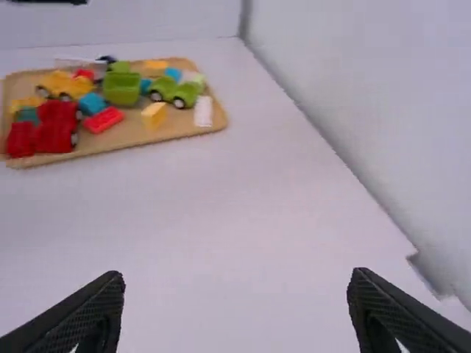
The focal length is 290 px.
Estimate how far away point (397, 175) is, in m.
0.475
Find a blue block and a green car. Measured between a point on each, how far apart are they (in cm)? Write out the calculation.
Blue block: pixel (92, 103), depth ≈ 50.9 cm
Green car: pixel (121, 86), depth ≈ 55.8 cm
Gap across the image ≈ 5.6 cm
Depth gap = 55.8 - 50.9 = 4.9 cm
Distance = √(gap across the image² + depth gap²) = √(5.6² + 4.9²) = 7.4 cm
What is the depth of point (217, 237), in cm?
40.5
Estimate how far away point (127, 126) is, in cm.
52.3
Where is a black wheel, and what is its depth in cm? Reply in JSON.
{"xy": [154, 95], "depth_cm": 57.0}
